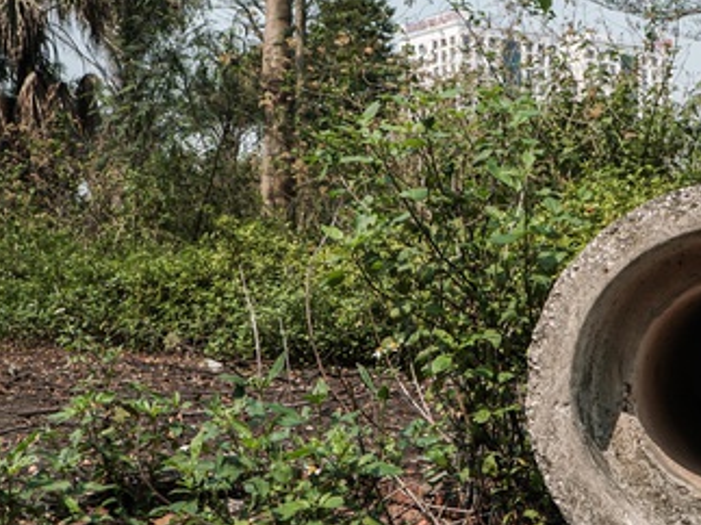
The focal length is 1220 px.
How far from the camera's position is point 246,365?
28.3ft

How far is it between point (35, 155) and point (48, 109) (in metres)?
4.98

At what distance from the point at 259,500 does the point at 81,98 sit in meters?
17.4

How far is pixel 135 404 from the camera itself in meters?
4.56

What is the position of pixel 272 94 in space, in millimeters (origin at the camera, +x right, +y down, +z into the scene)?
(-705, -1546, 11415)

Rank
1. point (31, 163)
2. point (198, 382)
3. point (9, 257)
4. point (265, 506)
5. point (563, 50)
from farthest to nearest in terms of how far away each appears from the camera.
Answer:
point (31, 163) → point (9, 257) → point (563, 50) → point (198, 382) → point (265, 506)

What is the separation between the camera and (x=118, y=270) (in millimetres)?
10101

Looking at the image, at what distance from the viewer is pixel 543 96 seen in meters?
8.70

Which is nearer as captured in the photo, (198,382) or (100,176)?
(198,382)

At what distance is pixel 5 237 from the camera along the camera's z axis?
1236cm

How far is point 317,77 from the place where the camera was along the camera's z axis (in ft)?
42.1

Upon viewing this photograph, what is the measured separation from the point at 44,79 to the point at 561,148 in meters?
14.4

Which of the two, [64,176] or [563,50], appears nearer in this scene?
[563,50]

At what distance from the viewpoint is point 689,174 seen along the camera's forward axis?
23.2 feet

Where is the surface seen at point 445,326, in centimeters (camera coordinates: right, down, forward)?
(32, 21, 407)

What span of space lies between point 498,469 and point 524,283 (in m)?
0.63

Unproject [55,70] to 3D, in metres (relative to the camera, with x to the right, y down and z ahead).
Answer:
(-4.66, -3.05, 20.17)

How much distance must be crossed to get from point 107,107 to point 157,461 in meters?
11.6

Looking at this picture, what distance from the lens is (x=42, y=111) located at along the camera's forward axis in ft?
60.1

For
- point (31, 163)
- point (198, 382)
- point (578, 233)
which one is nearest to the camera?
point (578, 233)

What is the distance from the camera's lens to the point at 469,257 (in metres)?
4.03

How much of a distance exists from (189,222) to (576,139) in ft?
19.9

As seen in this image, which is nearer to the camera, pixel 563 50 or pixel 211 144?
pixel 563 50
